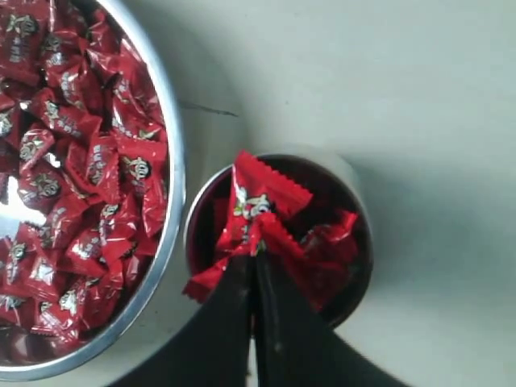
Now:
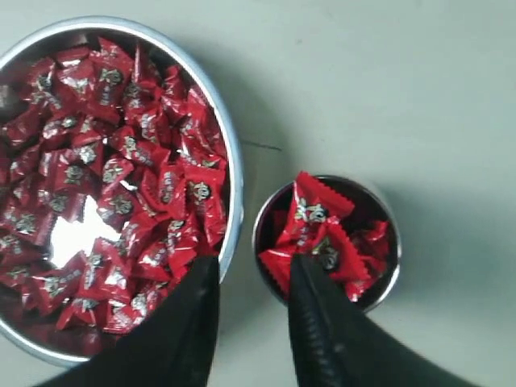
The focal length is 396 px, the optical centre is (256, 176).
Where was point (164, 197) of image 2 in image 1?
[93, 177]
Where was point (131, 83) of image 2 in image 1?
[48, 33]
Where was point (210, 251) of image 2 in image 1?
[149, 243]
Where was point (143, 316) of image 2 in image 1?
[72, 318]
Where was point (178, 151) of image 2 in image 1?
[112, 119]
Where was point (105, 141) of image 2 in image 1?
[24, 107]
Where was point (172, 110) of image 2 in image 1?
[101, 67]
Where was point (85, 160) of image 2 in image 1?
[1, 131]
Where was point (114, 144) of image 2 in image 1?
[34, 111]
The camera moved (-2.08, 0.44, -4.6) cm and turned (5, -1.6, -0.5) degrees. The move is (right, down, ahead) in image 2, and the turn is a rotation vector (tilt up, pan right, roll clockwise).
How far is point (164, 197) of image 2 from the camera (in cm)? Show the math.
Same point in image 1: (93, 177)
Lens distortion: small
With the camera's turn undone = (93, 177) rotated by (-5, 1.6, 0.5) degrees = (105, 210)
Shift in x = 105 − 164 = -59 px
Pixels from centre = 105 − 256 = -151 px
Depth = (focal length × move right − pixels from centre × move ahead) ÷ shift = (396 × (-2.08) − (-151) × (-4.6)) ÷ (-59) = (-823.68 − 694.6) ÷ (-59) = -1518.28 ÷ (-59) = 25.7 cm
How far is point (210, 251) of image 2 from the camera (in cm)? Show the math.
Same point in image 1: (149, 243)
Lens distortion: small
With the camera's turn undone = (149, 243) rotated by (-5, 1.6, 0.5) degrees = (158, 278)
Shift in x = 158 − 210 = -52 px
Pixels from centre = 158 − 256 = -98 px
Depth = (focal length × move right − pixels from centre × move ahead) ÷ shift = (396 × (-2.08) − (-98) × (-4.6)) ÷ (-52) = (-823.68 − 450.8) ÷ (-52) = -1274.48 ÷ (-52) = 24.5 cm
